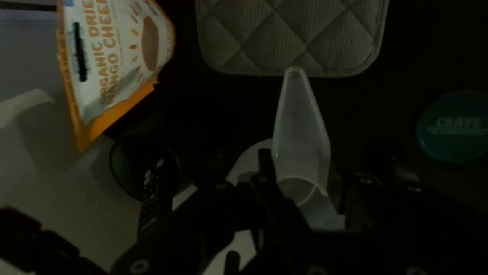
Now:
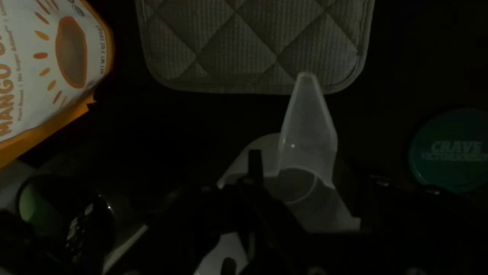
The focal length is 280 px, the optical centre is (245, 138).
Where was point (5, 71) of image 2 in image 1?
[115, 58]
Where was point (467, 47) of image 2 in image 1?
[469, 37]
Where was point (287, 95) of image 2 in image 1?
[314, 78]
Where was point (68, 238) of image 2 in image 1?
[144, 184]
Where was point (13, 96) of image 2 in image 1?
[117, 76]
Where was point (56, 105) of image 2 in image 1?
[138, 83]
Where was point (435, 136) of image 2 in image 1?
[439, 112]
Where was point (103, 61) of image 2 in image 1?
[168, 50]
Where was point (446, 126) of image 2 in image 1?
[449, 104]
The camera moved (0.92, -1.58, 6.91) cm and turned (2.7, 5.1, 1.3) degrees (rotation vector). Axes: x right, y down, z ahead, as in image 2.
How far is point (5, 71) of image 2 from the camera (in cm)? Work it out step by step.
In image 1: (115, 58)
Lens distortion: small
Corrected for the turn = (115, 58) rotated by (-2.7, -5.1, -1.3) degrees = (83, 72)
Parallax in x = 83 − 5 = 78 px
Pixels from centre = 83 − 245 = -162 px
Depth = (focal length × move right − pixels from centre × move ahead) / parallax = (280 × 0.92 − (-162) × 6.91) / 78 = (257.6 − (-1119.42)) / 78 = 1377.02 / 78 = 17.7 cm
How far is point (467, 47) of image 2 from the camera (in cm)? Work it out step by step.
In image 1: (469, 37)
Lens distortion: small
Corrected for the turn = (469, 37) rotated by (-2.7, -5.1, -1.3) degrees = (426, 53)
Parallax in x = 426 − 467 = -41 px
Pixels from centre = 426 − 245 = 181 px
Depth = (focal length × move right − pixels from centre × move ahead) / parallax = (280 × 0.92 − 181 × 6.91) / (-41) = (257.6 − 1250.71) / (-41) = -993.11 / (-41) = 24.2 cm
